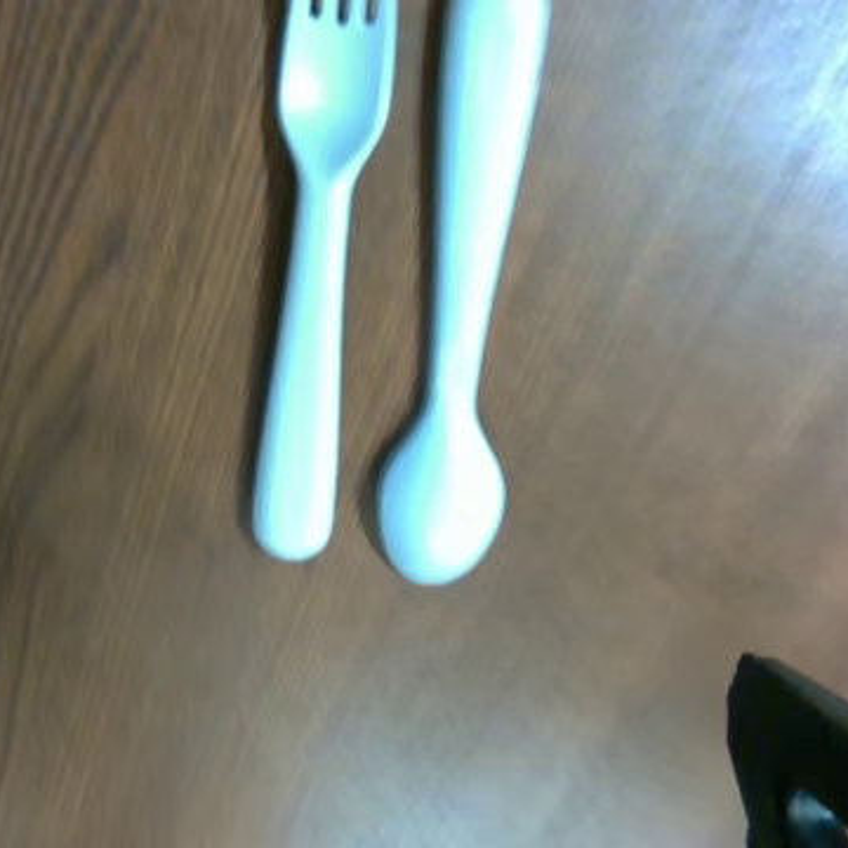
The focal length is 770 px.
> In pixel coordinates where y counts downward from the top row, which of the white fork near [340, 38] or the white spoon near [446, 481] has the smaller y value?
the white fork
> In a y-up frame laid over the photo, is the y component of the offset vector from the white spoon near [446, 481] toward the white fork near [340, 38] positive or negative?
positive
